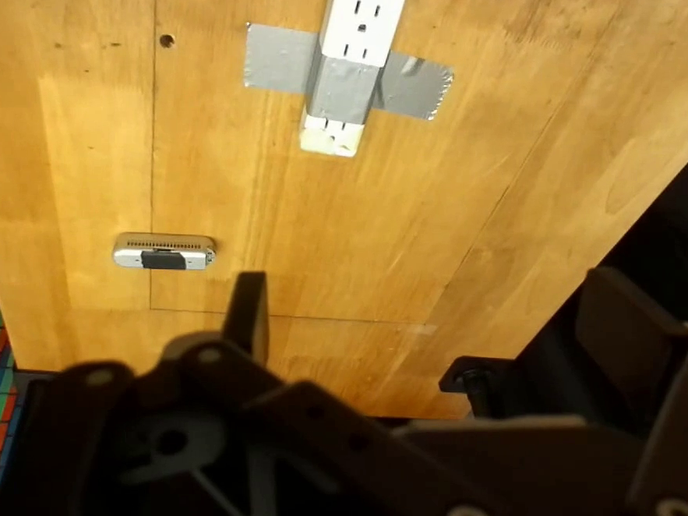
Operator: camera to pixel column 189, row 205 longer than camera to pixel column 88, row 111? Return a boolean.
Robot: True
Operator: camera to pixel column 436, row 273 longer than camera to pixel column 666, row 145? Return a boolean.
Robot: True
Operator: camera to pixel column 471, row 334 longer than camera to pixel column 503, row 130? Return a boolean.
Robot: True
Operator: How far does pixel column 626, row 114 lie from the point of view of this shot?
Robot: 466 mm.
